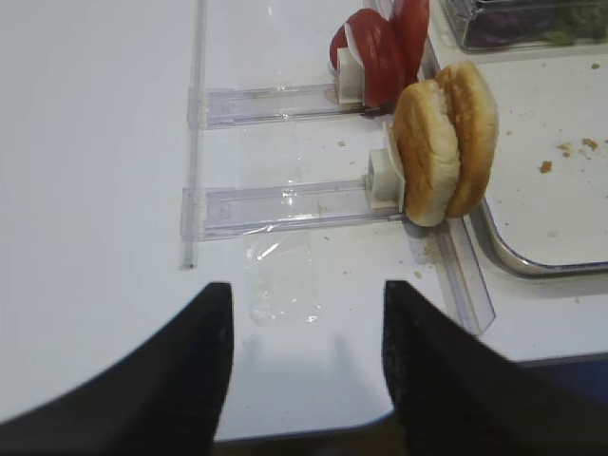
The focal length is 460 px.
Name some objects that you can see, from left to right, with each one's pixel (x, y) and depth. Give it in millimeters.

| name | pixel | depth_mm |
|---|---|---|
| clear tape | [268, 155] | 356 |
| clear plastic container | [275, 159] | 354 |
| clear tape | [279, 270] | 303 |
| red tomato slice | [374, 38] | 336 |
| red tomato slice | [409, 18] | 327 |
| clear plastic container | [476, 25] | 391 |
| metal tray | [517, 262] | 291 |

